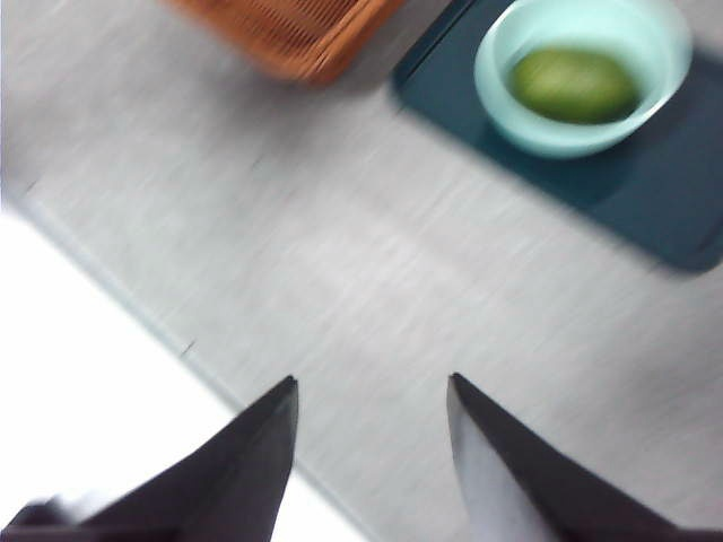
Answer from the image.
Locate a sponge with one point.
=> Not visible.
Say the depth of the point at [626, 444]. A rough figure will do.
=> 30 cm.
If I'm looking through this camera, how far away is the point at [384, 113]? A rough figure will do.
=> 41 cm.
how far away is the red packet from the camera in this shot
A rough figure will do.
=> No red packet in this image.
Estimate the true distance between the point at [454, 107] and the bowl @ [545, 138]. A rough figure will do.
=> 9 cm.
